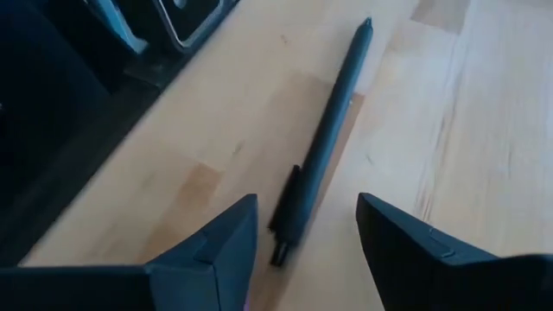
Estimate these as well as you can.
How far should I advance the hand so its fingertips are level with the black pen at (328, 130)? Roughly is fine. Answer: 3 cm
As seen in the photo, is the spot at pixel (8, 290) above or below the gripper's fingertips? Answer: Below
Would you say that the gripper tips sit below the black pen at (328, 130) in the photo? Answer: Yes
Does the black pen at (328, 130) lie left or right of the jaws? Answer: Right
